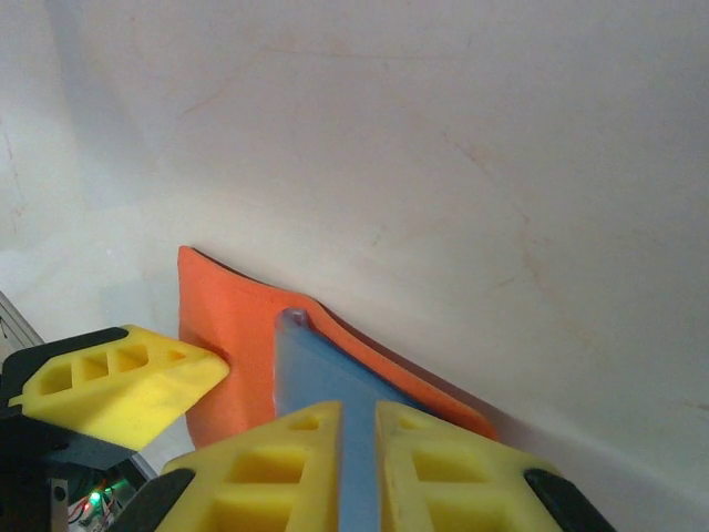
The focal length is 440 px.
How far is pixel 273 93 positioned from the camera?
0.13 metres

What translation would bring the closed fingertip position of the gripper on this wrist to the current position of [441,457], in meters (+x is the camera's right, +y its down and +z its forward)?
(0.014, -0.002, -0.021)

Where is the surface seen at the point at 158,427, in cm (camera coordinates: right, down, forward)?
(-7.9, 6.6, 17.6)

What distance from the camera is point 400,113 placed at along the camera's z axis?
0.10 meters

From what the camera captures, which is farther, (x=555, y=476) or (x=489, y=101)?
(x=489, y=101)

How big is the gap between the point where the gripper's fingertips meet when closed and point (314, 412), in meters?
0.01

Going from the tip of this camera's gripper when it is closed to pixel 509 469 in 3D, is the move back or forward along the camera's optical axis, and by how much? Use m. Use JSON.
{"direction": "back", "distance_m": 0.030}

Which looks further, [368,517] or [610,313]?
[368,517]

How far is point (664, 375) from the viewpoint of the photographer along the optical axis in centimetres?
7.9

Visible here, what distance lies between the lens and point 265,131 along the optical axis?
0.435 feet

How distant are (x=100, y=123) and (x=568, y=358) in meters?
0.22

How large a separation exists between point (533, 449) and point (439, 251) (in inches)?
2.03

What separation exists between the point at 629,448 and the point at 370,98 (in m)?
0.10

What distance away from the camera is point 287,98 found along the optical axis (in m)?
0.12

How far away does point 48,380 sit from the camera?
148 millimetres

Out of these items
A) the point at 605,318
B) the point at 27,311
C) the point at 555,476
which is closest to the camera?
the point at 555,476

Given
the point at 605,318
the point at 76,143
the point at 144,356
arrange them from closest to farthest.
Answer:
the point at 605,318 < the point at 144,356 < the point at 76,143

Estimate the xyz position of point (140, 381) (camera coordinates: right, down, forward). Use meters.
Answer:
(-0.074, 0.041, 0.151)

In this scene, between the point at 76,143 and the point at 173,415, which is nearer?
the point at 173,415

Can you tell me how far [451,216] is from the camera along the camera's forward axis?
0.10 metres

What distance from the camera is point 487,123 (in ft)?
0.29

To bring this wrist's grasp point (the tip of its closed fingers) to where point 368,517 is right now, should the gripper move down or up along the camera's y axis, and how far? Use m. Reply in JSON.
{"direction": "down", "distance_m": 0.045}

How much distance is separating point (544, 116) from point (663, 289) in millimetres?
37

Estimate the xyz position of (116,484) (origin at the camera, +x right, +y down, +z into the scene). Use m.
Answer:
(-0.197, 0.183, 0.361)

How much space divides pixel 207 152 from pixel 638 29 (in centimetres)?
13.1

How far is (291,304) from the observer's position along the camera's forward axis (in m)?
0.14

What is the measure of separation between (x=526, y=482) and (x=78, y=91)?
0.832ft
